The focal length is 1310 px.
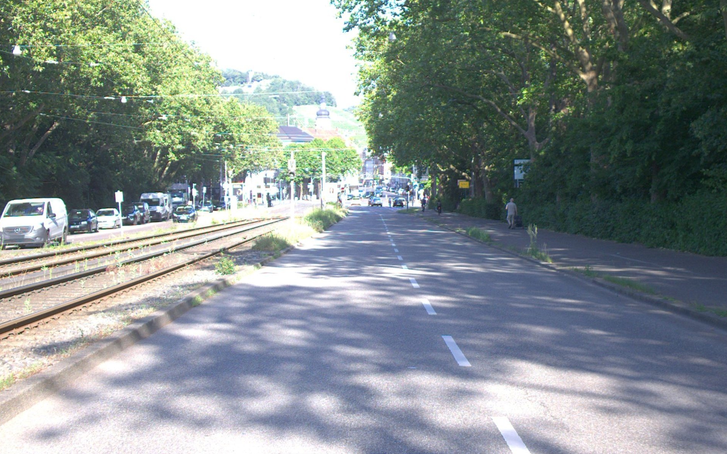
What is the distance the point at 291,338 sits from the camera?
15174 mm

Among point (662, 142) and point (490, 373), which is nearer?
point (490, 373)

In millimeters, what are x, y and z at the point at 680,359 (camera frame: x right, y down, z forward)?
(3313, 1381, 13673)

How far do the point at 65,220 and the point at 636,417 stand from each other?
141 feet

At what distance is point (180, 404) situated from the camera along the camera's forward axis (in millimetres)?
10192

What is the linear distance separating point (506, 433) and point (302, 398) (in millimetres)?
2194

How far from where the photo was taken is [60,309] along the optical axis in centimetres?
1904

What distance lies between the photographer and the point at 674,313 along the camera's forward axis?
19.6 m

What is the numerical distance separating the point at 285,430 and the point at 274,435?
0.30 m

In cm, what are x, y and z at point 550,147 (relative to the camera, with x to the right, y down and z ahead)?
(1080, -456, 7559)

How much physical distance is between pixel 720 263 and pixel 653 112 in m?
8.25

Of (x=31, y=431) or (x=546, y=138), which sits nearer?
(x=31, y=431)

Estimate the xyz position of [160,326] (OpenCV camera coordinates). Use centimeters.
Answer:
(-237, 115, 1528)

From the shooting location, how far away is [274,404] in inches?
401

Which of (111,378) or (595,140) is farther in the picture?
(595,140)

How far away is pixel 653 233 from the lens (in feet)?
137

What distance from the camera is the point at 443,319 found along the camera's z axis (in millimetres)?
18098

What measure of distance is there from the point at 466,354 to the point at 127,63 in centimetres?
6732

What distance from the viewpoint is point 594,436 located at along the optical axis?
8915mm

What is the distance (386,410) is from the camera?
9.95 m

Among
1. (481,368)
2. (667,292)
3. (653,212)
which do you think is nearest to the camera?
(481,368)

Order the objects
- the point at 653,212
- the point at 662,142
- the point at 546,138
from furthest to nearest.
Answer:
1. the point at 546,138
2. the point at 653,212
3. the point at 662,142

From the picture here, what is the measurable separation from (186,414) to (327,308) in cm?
1017
